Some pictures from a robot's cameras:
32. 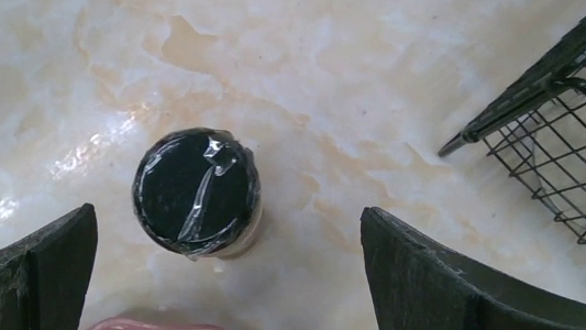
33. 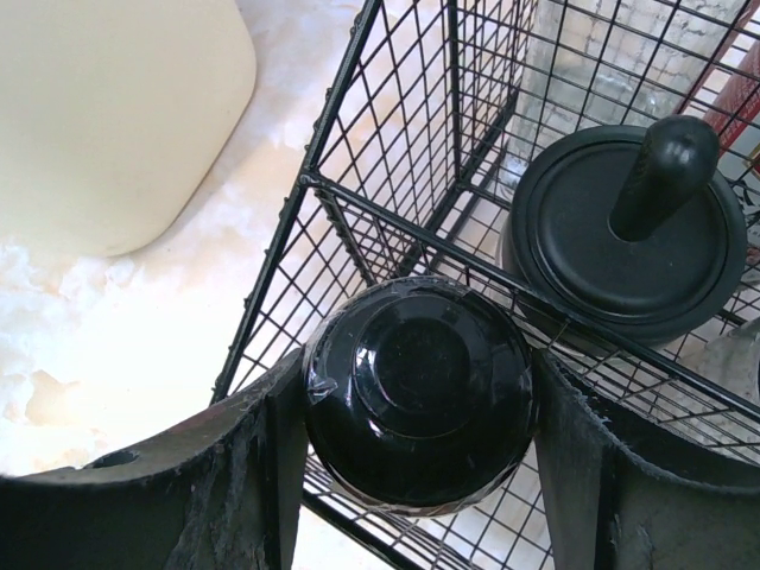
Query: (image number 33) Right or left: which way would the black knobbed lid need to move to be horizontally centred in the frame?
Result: left
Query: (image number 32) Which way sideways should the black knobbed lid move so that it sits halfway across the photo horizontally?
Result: right
